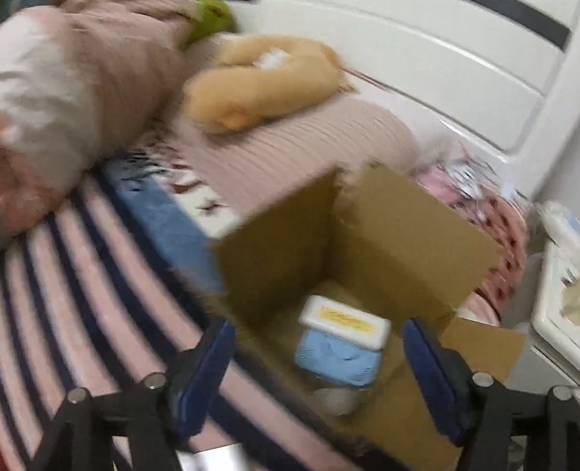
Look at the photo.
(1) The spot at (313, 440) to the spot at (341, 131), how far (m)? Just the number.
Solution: 0.411
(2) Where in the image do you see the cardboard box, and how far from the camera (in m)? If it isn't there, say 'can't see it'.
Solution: (369, 235), 0.270 meters
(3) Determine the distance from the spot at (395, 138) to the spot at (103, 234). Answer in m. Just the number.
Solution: 0.484
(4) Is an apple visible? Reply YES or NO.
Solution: NO
